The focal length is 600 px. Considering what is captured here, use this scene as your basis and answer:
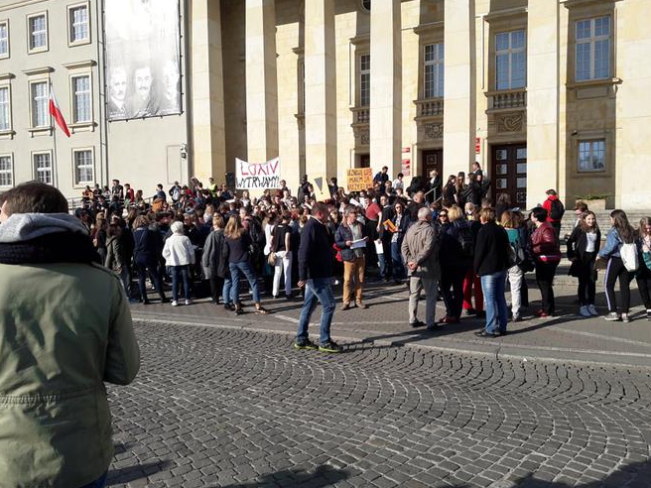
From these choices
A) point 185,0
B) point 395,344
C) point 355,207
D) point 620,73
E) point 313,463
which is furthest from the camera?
point 185,0

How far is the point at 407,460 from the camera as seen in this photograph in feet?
14.6

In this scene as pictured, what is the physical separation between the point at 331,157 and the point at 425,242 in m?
16.8

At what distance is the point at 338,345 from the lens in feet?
27.2

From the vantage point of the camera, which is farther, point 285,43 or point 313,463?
point 285,43

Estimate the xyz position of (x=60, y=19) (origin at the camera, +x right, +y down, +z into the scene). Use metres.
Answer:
(-14.68, -12.43, 32.94)

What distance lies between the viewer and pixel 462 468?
432 cm

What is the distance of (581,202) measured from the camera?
11.2 m

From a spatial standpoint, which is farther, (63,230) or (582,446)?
(582,446)

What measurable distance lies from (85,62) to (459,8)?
20.3 m

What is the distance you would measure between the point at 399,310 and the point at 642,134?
13.7 meters

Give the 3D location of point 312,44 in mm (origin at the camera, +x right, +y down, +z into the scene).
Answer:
(-566, -8439, 25140)

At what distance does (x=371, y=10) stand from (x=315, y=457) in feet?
72.8

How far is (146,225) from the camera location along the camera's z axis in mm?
12781

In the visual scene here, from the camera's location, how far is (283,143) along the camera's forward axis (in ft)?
98.9

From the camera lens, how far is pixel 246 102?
93.0 feet

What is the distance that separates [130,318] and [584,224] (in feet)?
31.8

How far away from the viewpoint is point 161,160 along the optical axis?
29437mm

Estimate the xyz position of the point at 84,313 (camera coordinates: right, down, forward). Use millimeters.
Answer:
(-896, 261, 2219)

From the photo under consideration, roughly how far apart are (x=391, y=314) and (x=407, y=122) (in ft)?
57.8

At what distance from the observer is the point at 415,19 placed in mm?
26469

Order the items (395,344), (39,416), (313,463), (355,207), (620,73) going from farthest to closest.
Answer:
(620,73), (355,207), (395,344), (313,463), (39,416)
